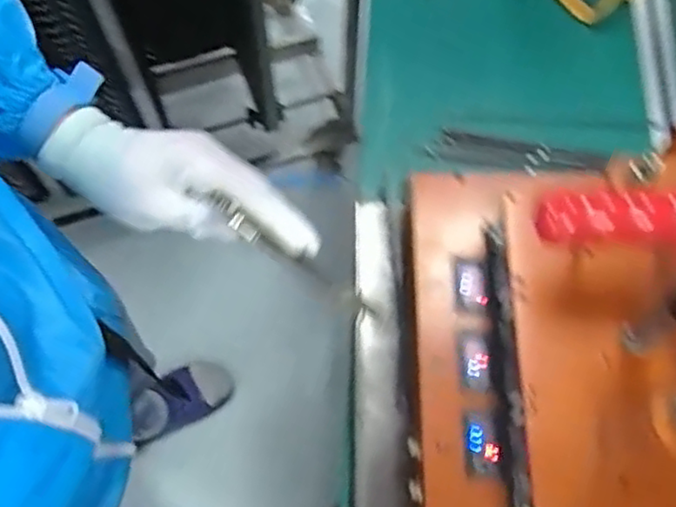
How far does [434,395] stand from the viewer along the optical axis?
0.499m

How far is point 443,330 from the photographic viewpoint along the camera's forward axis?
51.4 cm

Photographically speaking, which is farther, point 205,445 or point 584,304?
point 205,445

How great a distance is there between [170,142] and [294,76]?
1142mm

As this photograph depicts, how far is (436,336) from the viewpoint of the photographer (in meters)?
0.512

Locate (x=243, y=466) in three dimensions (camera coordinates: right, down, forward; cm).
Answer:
(-16.8, 38.1, 123.7)

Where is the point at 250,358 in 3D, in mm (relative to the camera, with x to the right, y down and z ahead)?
(-160, 194, 1270)

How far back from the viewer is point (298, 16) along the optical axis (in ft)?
4.929

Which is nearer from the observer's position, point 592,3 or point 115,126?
point 115,126

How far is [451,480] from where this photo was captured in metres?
0.476

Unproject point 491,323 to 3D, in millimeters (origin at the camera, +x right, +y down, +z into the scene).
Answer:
(119, 53, 515)

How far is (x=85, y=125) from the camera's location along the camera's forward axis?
44.3cm

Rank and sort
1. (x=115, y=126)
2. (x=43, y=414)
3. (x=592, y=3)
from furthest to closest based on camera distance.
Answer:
(x=592, y=3), (x=115, y=126), (x=43, y=414)

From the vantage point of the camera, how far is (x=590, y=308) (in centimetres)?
45.9

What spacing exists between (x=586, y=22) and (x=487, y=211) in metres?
0.310

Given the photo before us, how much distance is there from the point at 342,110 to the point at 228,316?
0.474 meters

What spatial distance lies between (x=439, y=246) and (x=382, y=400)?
13.6cm

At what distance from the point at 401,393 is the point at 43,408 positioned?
1.058ft

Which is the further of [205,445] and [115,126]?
[205,445]

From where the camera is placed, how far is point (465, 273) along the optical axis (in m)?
0.530

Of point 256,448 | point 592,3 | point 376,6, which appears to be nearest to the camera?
point 592,3

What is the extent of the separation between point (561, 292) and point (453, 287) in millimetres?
88

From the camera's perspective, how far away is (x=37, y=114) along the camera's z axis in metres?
0.431
